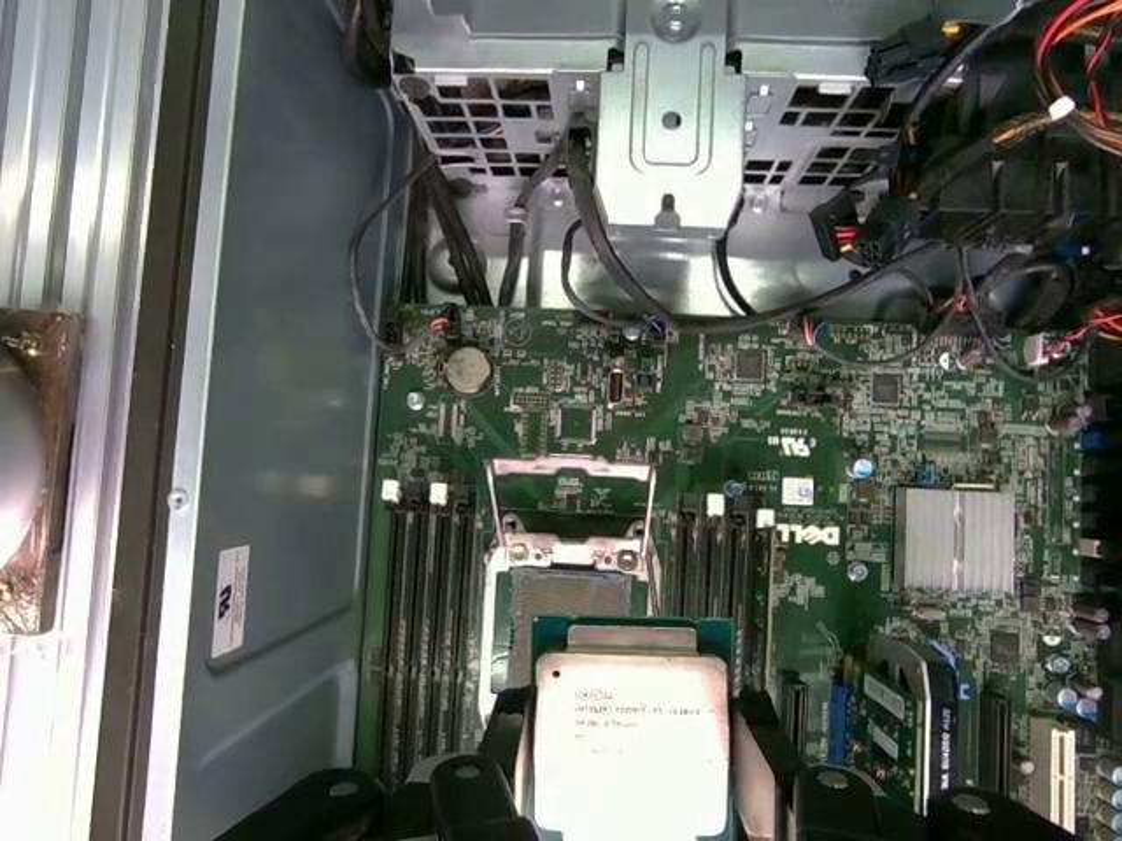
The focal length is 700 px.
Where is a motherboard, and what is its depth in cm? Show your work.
Location: (873, 517)
Edge pixels: (370, 537), (1076, 582)
Span in pixels = sqrt((1076 - 370)^2 + (582 - 537)^2) = 707 px
Physical span: about 30.2 cm
Depth = focal length * physical span / span in pixels = 700 * 30.2 / 707 = 29.9 cm
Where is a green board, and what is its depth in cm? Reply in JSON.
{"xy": [745, 416], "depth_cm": 30.1}
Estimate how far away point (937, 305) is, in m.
0.295
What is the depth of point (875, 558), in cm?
29.3
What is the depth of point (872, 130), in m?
0.259
